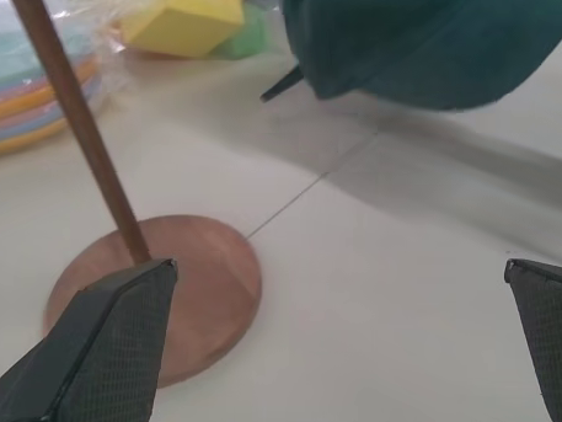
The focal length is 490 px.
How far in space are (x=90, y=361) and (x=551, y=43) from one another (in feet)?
1.039

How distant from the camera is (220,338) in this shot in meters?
0.278

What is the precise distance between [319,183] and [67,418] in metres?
0.339

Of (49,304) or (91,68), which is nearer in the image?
(49,304)

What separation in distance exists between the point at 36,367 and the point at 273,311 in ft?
0.793

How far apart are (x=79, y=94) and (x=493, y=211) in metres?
0.279

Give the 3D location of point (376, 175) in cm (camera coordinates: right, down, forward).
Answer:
(7.7, -2.8, 39.1)

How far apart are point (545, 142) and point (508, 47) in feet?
0.451

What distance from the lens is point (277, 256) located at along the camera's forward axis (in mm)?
335

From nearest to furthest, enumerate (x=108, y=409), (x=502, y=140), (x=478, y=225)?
(x=108, y=409), (x=478, y=225), (x=502, y=140)

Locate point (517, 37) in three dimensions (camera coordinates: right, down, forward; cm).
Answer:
(14.5, -10.6, 29.6)

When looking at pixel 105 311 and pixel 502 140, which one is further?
pixel 502 140

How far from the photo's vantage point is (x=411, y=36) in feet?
1.033

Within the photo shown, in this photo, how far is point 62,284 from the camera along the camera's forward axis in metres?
0.319

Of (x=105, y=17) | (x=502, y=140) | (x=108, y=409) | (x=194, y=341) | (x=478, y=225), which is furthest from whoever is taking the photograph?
(x=105, y=17)

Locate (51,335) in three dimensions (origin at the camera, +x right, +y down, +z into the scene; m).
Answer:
(-0.033, 0.018, 0.069)

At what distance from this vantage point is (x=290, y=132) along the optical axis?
1.484ft

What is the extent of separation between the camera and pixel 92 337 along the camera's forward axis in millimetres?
67

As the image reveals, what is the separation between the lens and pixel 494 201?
35.4cm

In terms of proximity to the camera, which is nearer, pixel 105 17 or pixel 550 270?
pixel 550 270

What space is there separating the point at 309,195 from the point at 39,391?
329 millimetres

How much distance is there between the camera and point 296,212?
1.202 ft

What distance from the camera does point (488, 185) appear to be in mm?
368
